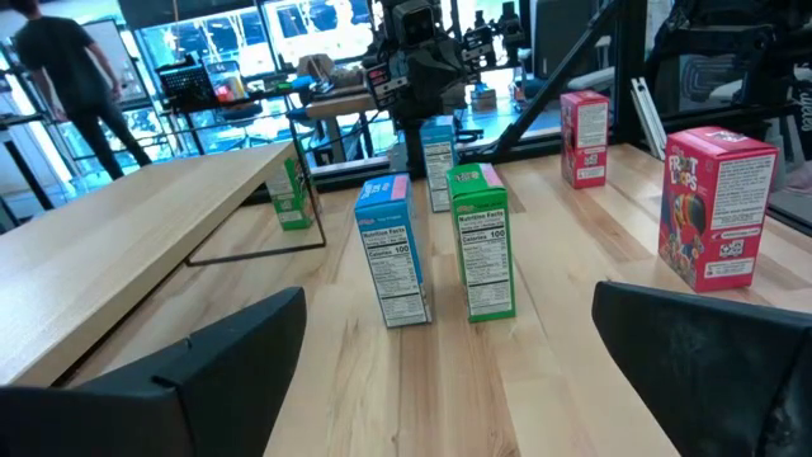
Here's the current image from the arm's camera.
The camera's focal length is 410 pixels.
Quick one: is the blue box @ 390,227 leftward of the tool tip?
Yes.
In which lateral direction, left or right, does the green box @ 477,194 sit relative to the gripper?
Right.
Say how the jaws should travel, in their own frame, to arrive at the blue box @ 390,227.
2.7 cm left, 5.8 cm down, 22.9 cm forward.
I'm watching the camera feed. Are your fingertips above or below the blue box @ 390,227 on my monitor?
Below.
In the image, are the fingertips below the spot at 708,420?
No.
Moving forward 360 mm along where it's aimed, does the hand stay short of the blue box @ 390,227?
No.
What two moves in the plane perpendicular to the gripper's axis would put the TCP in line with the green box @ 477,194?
4.3 cm right, 2.7 cm down.
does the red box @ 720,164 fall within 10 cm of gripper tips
No.
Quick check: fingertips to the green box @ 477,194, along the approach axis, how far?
21.9 cm.
